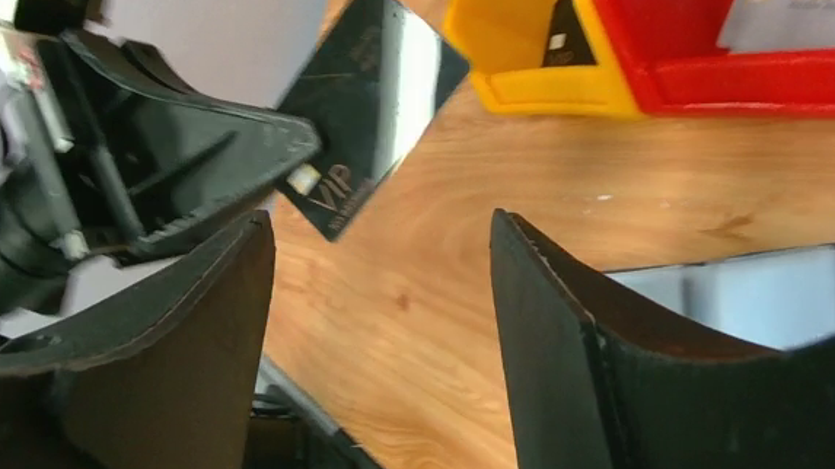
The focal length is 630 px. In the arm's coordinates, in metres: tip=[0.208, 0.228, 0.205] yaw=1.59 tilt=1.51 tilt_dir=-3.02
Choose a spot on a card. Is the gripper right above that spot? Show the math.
Card: at (373, 108)
Spot straight below the gripper: (812, 347)
Offset right in the image ≈ -0.035 m
Offset up in the image ≈ 0.068 m
Image right, in the arm's axes = (cos(yaw), sin(yaw)) = (cos(1.59), sin(1.59)) = (-0.019, 1.000)
Image up, in the arm's axes = (-sin(yaw), cos(yaw)) = (-1.000, -0.019)
Move = offset right * image right + offset up * image up = -0.035 * (-0.019, 1.000) + 0.068 * (-1.000, -0.019) = (-0.067, -0.036) m
Target = tip + move = (0.208, 0.228) + (-0.067, -0.036) = (0.141, 0.192) m
Length of the move = sqrt((-0.067)^2 + (-0.036)^2) = 0.076 m
Lined up (within 0.02 m)? 0.076 >= 0.02, so no
